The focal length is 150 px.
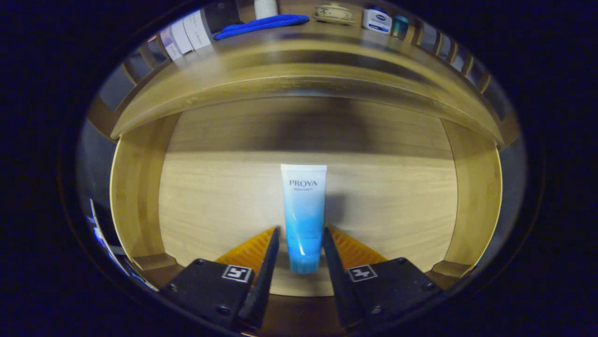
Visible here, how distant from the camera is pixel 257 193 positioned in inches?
5.70

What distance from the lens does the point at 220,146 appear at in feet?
0.54

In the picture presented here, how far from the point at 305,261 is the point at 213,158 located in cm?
16.2

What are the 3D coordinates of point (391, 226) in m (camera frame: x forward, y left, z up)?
(0.129, -0.094, -0.067)

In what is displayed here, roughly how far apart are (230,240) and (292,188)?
10.6 cm

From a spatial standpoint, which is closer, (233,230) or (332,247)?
(332,247)

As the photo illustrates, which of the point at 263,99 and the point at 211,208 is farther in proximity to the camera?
the point at 263,99

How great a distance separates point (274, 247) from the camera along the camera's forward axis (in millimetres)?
107

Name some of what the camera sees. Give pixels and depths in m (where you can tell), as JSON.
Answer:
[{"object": "small white jar", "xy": [376, 21]}, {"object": "blue cloth", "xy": [262, 24]}, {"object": "lidded bowl", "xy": [334, 12]}, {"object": "drawer", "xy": [210, 196], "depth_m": 0.145}, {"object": "countertop", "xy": [299, 51]}, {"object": "blue-and-white tube", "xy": [303, 210], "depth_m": 0.102}]

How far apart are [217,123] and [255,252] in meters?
0.19

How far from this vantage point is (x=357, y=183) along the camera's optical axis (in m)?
0.14

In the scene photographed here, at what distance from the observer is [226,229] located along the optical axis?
0.14m

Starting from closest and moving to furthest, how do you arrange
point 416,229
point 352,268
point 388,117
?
point 352,268 → point 416,229 → point 388,117

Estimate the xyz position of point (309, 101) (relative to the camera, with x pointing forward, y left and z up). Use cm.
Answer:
(17.7, -0.9, 10.4)

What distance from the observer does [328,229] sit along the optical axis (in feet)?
0.42

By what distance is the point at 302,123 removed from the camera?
166 millimetres

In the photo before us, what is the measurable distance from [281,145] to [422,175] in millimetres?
174

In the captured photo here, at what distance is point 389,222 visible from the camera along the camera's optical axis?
0.13m
